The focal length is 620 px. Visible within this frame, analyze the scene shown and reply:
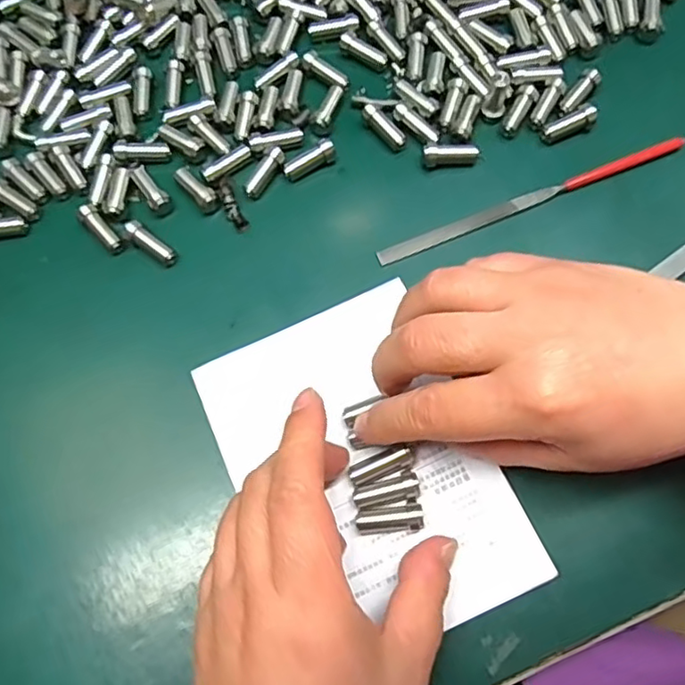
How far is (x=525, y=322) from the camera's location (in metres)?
0.200

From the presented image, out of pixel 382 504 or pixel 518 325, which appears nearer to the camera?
pixel 518 325

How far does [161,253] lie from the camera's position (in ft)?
0.962

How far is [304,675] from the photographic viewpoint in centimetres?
18.1

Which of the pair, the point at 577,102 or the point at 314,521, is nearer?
the point at 314,521

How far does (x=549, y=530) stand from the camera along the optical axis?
0.250 m

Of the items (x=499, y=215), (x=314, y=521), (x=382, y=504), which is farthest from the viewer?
(x=499, y=215)

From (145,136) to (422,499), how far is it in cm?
22.8

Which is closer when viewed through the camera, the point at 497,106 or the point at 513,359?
the point at 513,359

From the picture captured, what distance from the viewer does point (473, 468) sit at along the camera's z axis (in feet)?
0.842

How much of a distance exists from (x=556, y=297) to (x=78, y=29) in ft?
0.981

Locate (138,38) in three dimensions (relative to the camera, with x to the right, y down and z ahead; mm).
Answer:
(-110, -164, 336)

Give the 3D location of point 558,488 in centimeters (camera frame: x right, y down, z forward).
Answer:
(8.9, 6.0, 25.7)

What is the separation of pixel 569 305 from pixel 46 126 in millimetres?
272

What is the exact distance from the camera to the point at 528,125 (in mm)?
316

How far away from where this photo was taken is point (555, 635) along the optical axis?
0.781 feet

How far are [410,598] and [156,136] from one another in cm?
25.1

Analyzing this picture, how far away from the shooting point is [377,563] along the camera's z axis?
0.815 feet

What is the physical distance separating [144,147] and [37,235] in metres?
0.068

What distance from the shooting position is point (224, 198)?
0.985ft

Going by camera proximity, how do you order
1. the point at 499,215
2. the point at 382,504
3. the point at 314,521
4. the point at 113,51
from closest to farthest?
the point at 314,521, the point at 382,504, the point at 499,215, the point at 113,51

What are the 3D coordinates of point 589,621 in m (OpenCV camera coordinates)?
(0.095, 0.107, 0.239)

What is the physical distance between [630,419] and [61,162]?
284 millimetres
